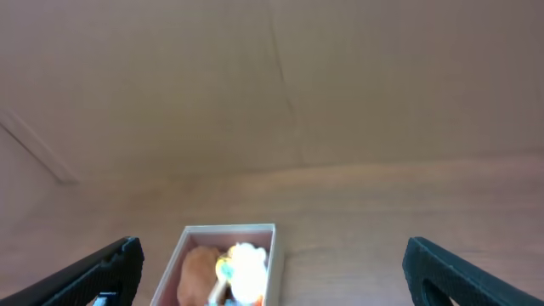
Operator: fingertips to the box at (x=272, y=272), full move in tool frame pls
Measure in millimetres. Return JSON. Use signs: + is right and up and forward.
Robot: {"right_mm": 3, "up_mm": -304, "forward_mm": 264}
